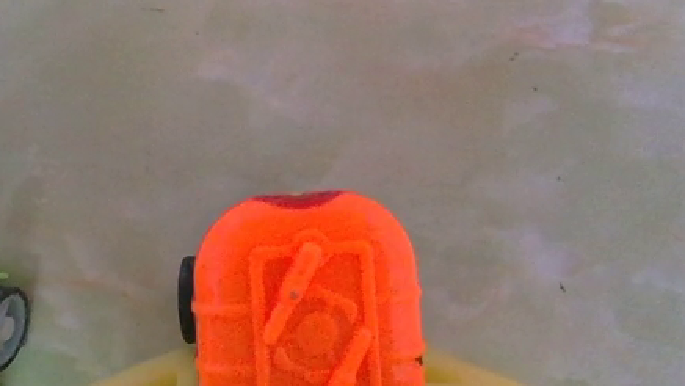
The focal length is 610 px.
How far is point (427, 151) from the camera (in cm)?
10.2
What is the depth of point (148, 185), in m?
0.103
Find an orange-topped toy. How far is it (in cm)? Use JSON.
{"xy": [306, 295], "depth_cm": 6.3}
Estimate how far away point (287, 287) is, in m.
0.063
